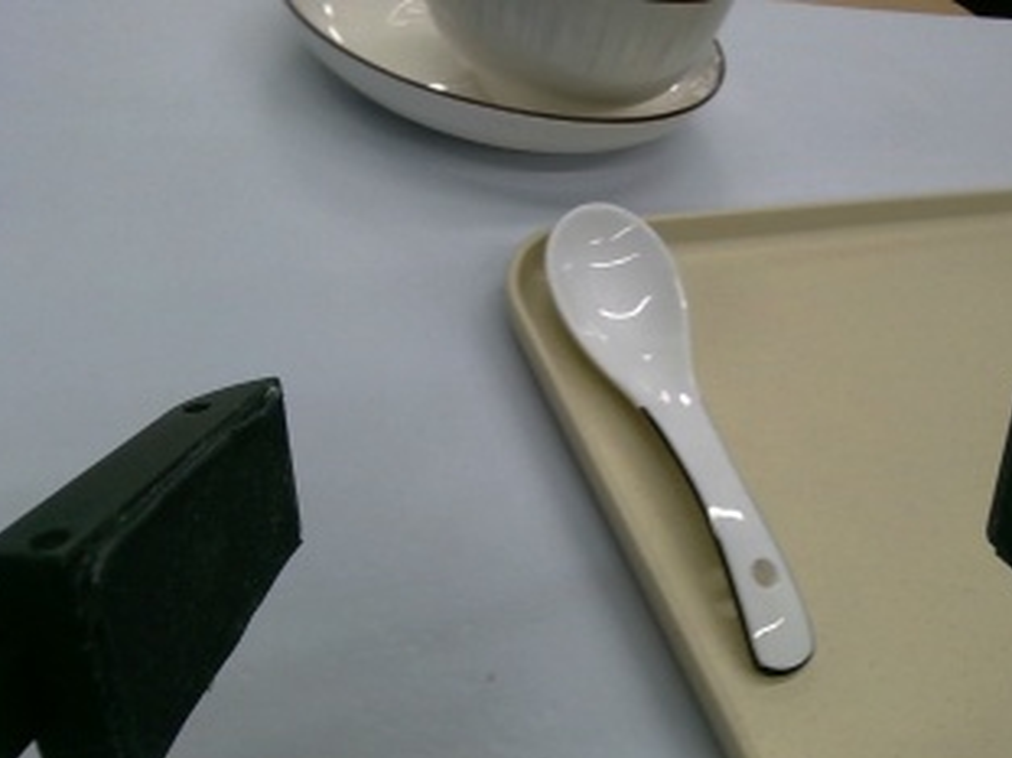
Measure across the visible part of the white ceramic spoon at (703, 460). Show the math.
True size ≈ 13.6 cm
Edge pixels: (577, 208), (804, 662)
Size in the image = √((804 − 577)² + (662 − 208)²) = 508 px
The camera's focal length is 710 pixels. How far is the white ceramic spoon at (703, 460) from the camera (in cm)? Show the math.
Depth = focal length × true size ÷ size in the image = 710 × 13.6 ÷ 508 = 19.0 cm
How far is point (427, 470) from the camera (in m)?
0.172
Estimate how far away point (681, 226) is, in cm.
24.2
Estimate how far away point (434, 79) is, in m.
0.280
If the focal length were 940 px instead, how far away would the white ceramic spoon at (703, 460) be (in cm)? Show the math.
Depth = focal length × true size ÷ size in the image = 940 × 13.6 ÷ 508 = 25.2 cm
